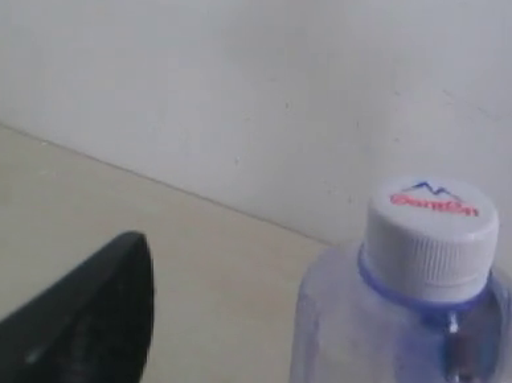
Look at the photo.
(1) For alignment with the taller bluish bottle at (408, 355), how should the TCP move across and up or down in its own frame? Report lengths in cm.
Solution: right by 1.5; down by 3.8
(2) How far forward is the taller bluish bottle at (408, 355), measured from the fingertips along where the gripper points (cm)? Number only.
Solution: 2.2
